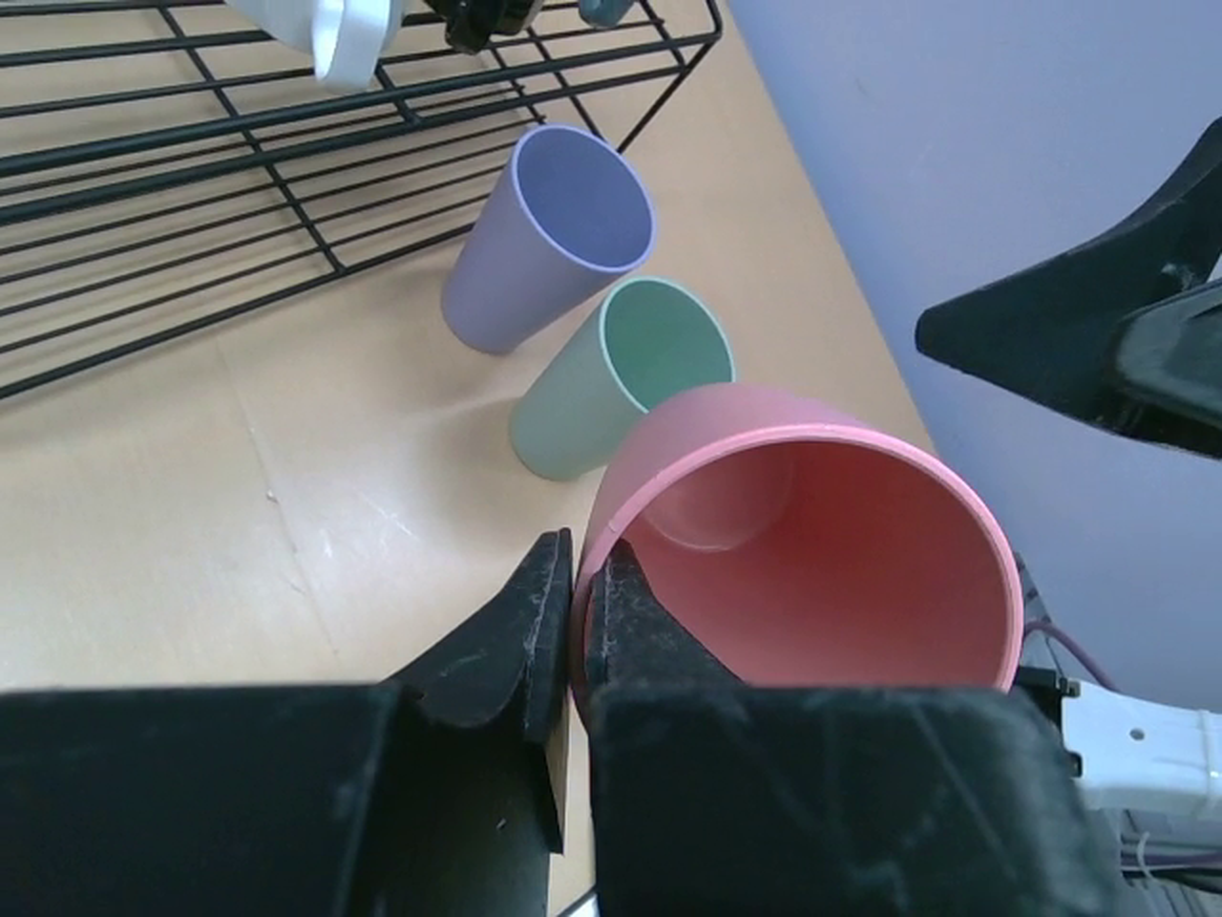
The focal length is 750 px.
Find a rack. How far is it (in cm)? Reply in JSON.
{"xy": [188, 186], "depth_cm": 39.4}
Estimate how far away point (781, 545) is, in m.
0.192
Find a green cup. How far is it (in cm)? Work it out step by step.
Position in the image: (652, 342)
Edge pixels: (511, 438), (707, 311)
Apparent size = √((707 - 511)² + (438 - 311)²) = 234 px
True size ≈ 13.7 cm
Distance from the camera = focal length · true size / apparent size = 750 · 13.7 / 234 = 43.9 cm
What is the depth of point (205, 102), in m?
0.411
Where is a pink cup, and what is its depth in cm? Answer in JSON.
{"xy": [821, 553], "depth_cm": 17.9}
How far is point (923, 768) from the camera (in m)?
0.032
